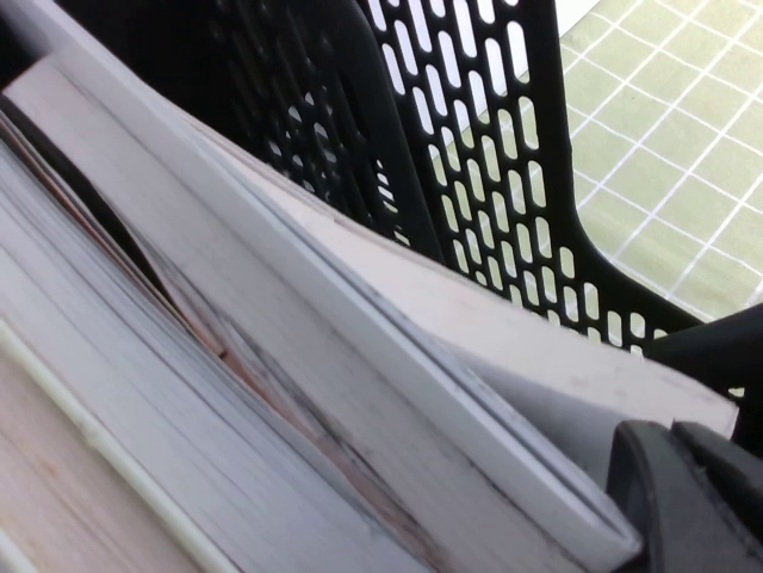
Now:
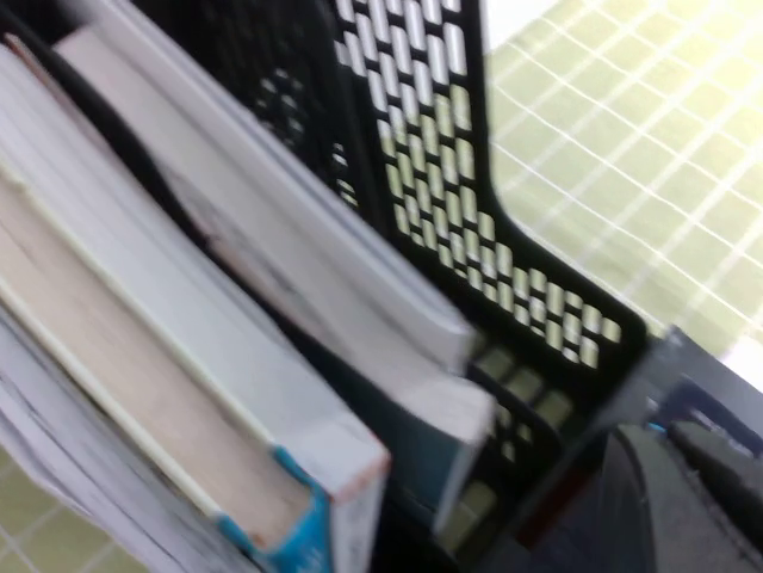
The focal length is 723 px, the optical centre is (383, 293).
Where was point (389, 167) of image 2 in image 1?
[443, 198]
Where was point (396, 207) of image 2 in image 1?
[453, 242]
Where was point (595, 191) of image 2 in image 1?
[678, 205]
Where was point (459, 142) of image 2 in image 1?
[527, 164]
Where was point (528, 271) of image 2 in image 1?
[624, 314]
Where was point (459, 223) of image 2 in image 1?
[530, 259]
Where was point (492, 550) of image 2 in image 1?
out of view
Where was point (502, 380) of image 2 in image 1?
hidden
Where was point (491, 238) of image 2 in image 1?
[571, 275]
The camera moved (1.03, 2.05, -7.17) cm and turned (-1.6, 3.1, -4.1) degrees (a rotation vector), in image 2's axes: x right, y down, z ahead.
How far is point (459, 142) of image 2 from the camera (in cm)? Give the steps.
Match in image 1: (527, 164)
Lens distortion: small
Without the rotation = (527, 164) rotated by (1.6, -3.1, 4.1) degrees = (497, 154)
Disparity in x = 497 - 459 = 38 px
Pixels from centre = 497 - 383 = 114 px
Depth = (focal length × move right - pixels from centre × move ahead) / disparity = (723 × 1.03 - 114 × (-7.17)) / 38 = (744.69 - (-817.38)) / 38 = 1562.07 / 38 = 41.1 cm
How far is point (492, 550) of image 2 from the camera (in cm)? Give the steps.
Match in image 1: out of view, so can't triangulate
Depth by eye ≈ 37.4 cm
